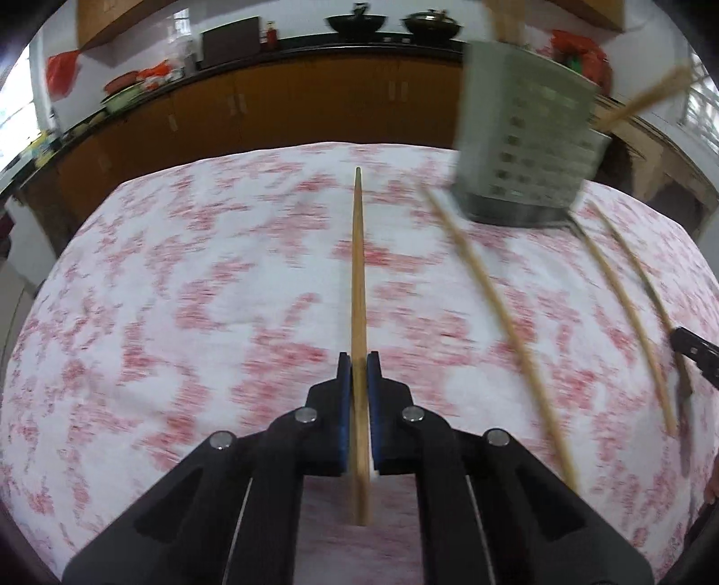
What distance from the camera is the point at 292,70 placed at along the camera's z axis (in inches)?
35.80

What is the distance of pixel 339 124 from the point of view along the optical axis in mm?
1145

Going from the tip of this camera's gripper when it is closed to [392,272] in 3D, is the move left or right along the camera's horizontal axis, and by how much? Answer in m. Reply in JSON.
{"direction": "right", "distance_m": 0.021}

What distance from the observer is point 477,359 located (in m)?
0.132

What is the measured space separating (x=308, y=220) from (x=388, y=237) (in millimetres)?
63

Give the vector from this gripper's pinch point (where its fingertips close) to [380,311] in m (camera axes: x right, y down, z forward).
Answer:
(0.012, -0.025, 0.021)

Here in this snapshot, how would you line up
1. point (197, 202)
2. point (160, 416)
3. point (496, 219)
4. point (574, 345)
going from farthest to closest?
point (197, 202), point (496, 219), point (574, 345), point (160, 416)

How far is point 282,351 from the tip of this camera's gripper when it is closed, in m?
0.039

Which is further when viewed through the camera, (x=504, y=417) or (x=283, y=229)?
(x=283, y=229)

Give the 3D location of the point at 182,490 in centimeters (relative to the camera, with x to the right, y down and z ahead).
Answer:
(-4.3, 4.8, 4.4)

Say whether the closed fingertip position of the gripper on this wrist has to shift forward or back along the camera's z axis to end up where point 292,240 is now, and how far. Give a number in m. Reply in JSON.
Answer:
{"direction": "forward", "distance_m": 0.059}

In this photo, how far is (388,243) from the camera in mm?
187

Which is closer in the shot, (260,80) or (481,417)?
(481,417)

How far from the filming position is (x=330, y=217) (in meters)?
0.206

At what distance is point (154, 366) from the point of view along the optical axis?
0.411 ft

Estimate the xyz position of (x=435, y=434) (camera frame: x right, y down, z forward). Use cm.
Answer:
(2.1, 3.9, 6.7)

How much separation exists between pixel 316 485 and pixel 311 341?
0.236 ft

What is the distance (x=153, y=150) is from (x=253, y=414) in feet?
5.763

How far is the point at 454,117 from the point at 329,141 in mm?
636

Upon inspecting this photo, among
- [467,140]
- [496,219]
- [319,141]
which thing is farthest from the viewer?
[319,141]

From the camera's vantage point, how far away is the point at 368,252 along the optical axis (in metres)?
0.181

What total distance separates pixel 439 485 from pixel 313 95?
4.514 feet

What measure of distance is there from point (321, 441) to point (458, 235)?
0.554ft

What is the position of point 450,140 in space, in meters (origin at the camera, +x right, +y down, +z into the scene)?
(0.463, -0.779, 1.192)

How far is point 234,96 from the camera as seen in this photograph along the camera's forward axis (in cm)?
96.9

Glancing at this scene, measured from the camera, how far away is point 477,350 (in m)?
0.135

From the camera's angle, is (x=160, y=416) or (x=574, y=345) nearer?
(x=160, y=416)
